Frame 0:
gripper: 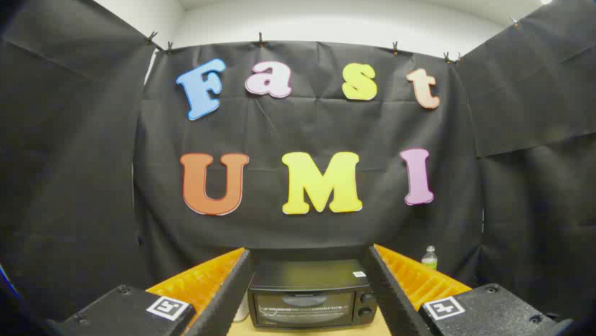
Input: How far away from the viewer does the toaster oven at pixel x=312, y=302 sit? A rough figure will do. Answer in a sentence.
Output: I'd say 45cm.
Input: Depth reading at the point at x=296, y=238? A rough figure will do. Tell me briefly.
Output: 91cm, roughly.
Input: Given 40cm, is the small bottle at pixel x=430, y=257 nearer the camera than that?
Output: no
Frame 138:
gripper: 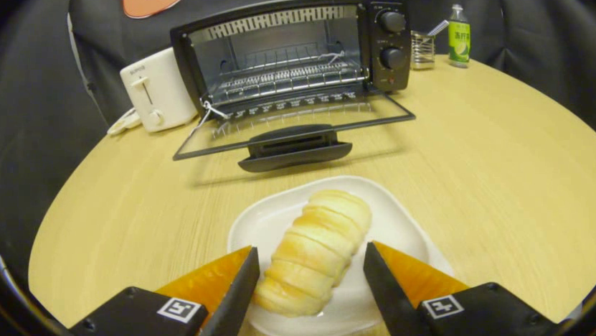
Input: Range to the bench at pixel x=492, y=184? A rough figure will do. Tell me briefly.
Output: 17cm, roughly.
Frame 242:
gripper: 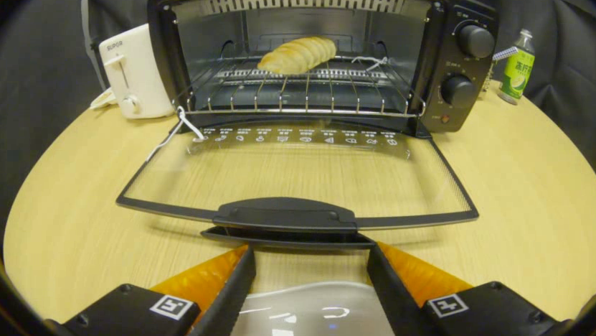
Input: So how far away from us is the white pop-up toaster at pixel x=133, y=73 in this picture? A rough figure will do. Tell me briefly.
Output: Roughly 21cm from the viewpoint.
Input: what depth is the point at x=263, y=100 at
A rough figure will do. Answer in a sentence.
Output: Its depth is about 23cm.
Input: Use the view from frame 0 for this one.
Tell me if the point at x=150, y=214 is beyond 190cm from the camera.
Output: no
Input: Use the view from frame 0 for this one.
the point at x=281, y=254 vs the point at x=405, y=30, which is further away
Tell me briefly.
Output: The point at x=405, y=30, by depth.
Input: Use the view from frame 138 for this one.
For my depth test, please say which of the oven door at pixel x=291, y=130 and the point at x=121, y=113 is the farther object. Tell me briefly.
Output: the point at x=121, y=113
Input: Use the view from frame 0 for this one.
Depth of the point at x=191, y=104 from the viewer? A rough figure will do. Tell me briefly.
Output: Depth: 99cm.
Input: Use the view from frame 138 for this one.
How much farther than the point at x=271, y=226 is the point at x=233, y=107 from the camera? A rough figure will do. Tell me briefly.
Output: by 14cm
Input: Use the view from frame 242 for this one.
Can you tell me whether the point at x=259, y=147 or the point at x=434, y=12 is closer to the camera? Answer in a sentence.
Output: It's the point at x=434, y=12.
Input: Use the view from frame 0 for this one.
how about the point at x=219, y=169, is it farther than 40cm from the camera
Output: yes
